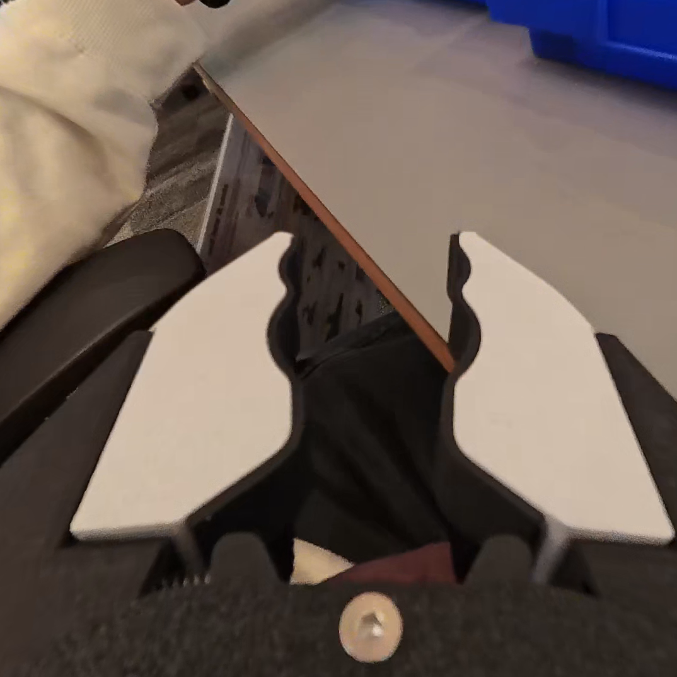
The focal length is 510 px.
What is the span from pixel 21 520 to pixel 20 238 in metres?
0.302

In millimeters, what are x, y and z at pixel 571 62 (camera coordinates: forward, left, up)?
(223, -114, 135)

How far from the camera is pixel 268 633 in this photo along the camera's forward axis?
0.053m

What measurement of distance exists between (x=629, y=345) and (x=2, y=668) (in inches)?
5.82

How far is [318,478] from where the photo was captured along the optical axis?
0.287 metres

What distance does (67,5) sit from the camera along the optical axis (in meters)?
0.290

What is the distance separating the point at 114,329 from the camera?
0.931 ft

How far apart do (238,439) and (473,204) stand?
153mm

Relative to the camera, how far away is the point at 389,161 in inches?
9.02

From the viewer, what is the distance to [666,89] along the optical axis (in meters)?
0.192

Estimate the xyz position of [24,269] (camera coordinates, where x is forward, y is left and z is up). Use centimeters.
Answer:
(31.9, 18.7, 4.5)

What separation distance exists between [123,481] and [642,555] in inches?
2.56

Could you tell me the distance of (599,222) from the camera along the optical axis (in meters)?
0.168

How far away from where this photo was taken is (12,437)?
0.284m

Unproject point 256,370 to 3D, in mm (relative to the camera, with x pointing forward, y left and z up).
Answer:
(87, 13, -4)

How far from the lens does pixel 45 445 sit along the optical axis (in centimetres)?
7.7
